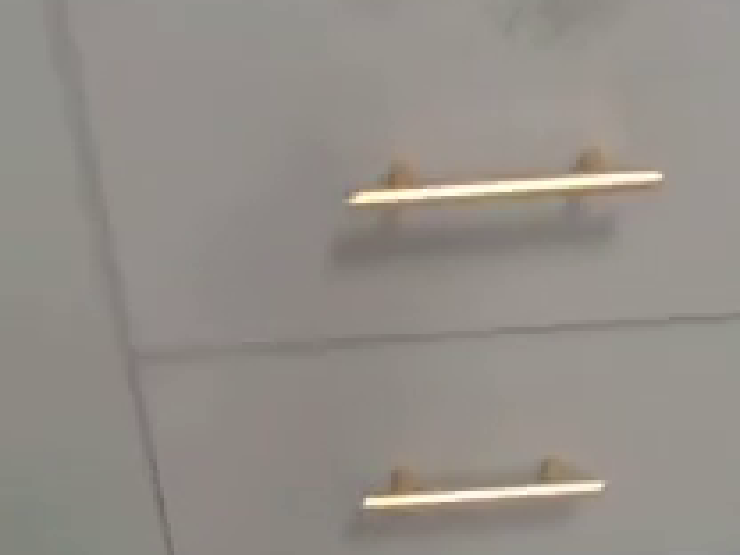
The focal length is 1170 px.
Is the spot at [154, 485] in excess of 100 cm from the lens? No
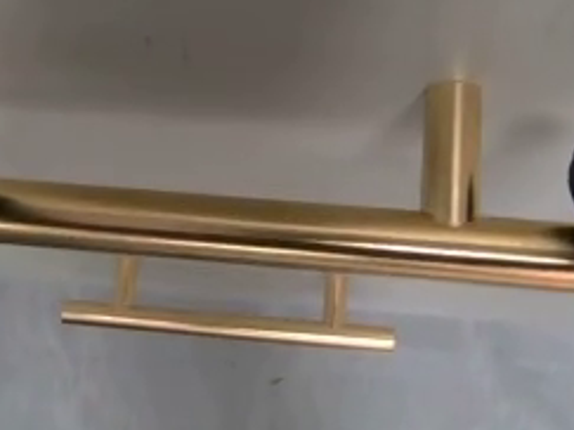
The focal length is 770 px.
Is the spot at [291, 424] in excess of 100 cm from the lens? No
